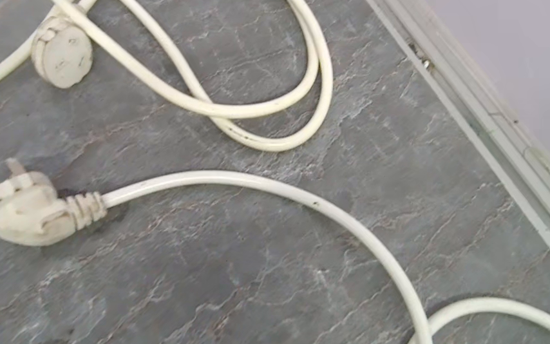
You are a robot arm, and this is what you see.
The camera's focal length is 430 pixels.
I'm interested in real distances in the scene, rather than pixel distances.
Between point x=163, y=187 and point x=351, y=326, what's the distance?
120 mm
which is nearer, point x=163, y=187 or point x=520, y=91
Point x=163, y=187
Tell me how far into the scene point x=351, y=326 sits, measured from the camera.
221 mm
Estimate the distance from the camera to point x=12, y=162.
215 mm
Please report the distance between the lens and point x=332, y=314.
223 mm
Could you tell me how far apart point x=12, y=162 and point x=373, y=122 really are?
207 mm
